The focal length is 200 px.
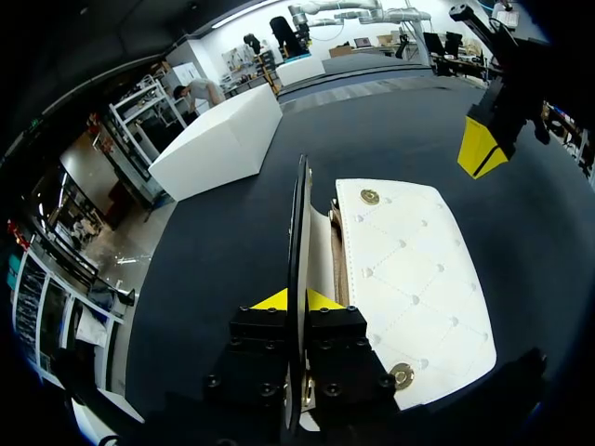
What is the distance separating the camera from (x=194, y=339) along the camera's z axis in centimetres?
22.9

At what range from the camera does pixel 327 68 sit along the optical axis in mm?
1296

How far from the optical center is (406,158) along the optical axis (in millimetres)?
313

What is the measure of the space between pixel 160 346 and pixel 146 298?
13.7cm

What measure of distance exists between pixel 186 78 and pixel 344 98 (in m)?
4.502

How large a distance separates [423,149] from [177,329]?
559mm

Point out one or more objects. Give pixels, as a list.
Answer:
- white quilted bag [409,280]

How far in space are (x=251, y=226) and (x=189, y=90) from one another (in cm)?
424.3

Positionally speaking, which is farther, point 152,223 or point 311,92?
point 152,223

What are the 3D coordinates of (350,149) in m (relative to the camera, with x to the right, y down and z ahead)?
(0.113, -0.153, 0.386)

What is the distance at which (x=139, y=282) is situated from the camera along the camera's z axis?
1771mm

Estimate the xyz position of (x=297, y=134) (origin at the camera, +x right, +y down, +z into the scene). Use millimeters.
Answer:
(-1, -247, 519)

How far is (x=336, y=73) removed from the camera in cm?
101.4

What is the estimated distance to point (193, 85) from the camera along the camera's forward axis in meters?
2.854

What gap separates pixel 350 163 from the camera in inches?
13.94

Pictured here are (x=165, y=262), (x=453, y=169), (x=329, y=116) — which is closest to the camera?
(x=453, y=169)

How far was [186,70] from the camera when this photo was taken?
294.4 cm

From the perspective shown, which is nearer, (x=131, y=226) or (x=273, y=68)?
(x=131, y=226)
